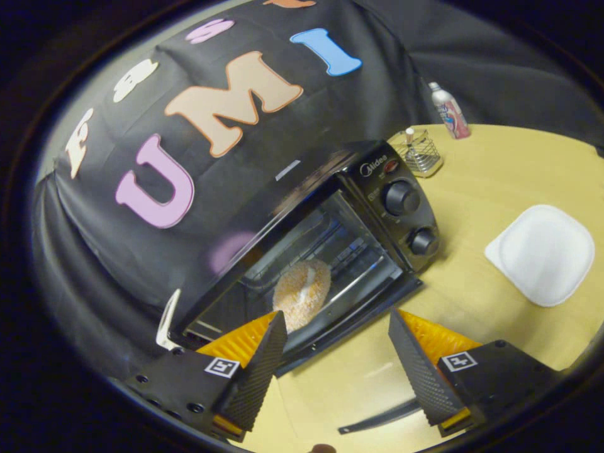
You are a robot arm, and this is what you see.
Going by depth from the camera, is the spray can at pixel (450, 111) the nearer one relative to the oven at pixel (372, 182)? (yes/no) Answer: No
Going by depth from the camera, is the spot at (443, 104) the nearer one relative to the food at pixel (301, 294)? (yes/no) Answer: No
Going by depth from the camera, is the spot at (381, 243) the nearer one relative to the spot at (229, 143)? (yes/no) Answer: Yes
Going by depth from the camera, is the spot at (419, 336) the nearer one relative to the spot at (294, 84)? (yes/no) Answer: Yes
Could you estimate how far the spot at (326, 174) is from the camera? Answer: 0.156 m
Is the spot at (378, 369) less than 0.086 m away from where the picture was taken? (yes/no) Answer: No
